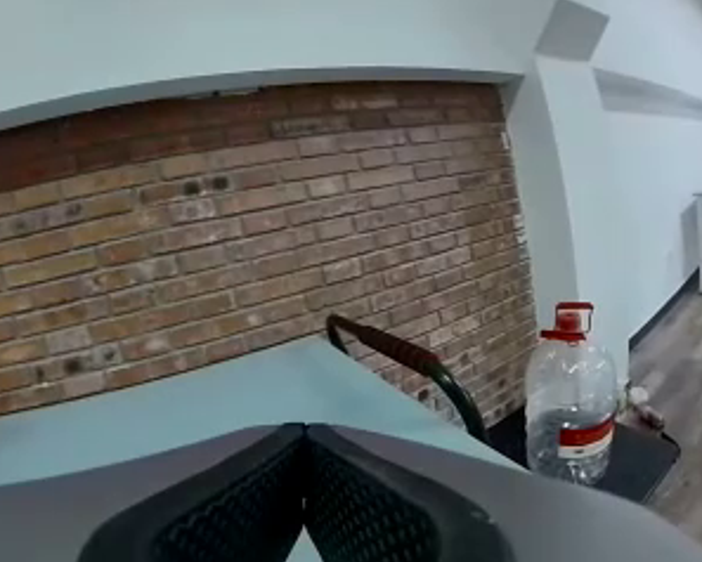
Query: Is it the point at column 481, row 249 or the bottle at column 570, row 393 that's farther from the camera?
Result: point at column 481, row 249
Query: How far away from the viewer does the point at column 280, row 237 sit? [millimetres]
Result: 877
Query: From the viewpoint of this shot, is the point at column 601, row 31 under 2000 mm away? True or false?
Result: true
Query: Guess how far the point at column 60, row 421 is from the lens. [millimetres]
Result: 585
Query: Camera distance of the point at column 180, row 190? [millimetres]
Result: 758
